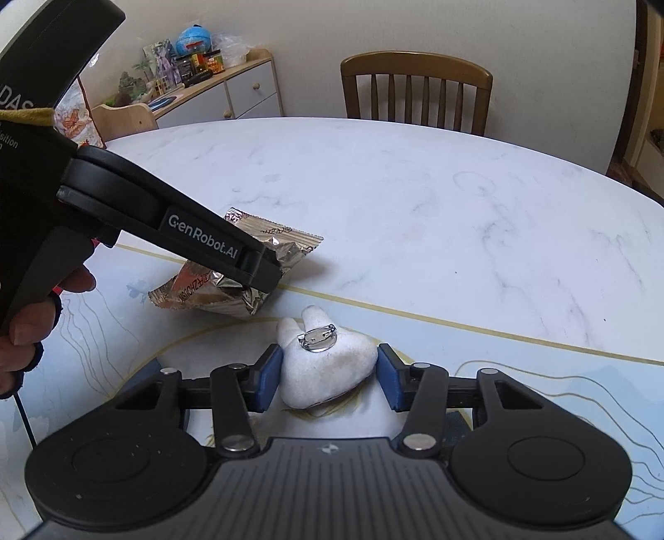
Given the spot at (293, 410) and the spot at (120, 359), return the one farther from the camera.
The spot at (120, 359) is deeper.
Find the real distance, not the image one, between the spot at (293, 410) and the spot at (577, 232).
It comes to 28.0 centimeters.
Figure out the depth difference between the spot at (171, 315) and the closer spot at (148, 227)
Roughly 11.3 centimeters.
